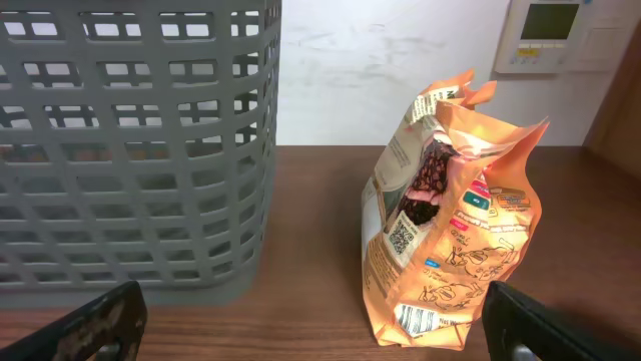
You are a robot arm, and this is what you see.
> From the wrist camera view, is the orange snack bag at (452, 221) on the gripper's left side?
no
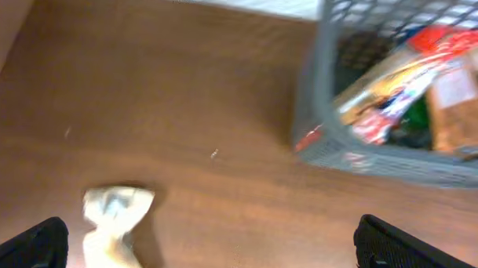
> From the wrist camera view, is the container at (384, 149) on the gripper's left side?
no
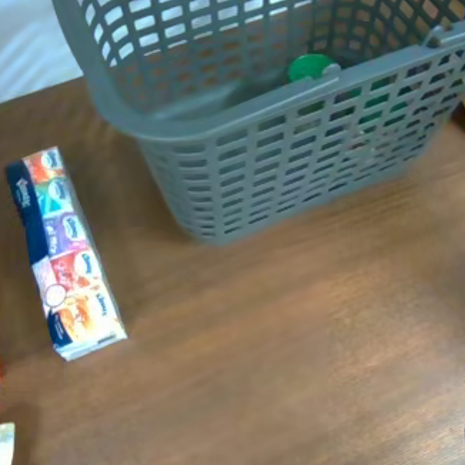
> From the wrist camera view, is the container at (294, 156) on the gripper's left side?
no
